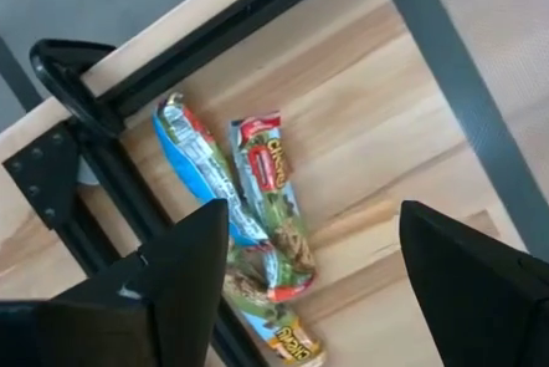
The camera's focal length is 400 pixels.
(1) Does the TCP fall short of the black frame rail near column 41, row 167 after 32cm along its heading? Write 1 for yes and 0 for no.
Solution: 0
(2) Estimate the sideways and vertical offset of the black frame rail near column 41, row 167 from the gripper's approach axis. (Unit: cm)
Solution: Left 17.9cm / down 5.5cm.
